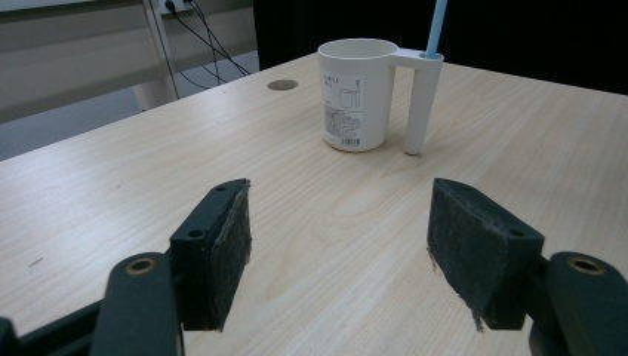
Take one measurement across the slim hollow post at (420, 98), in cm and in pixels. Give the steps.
Physical size ≈ 9.3 cm
Opposite edges: (408, 153), (430, 59)
Size in pixels = √((430 - 408)² + (153 - 59)²) = 97 px
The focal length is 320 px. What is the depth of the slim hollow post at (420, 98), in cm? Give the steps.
Distance from the camera = focal length · physical size / size in pixels = 320 · 9.3 / 97 = 30.7 cm
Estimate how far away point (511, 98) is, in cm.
43.2
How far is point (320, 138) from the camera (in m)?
0.361
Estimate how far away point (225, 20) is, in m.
1.574
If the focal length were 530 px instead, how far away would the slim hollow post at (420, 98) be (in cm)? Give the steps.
Distance from the camera = focal length · physical size / size in pixels = 530 · 9.3 / 97 = 50.8 cm
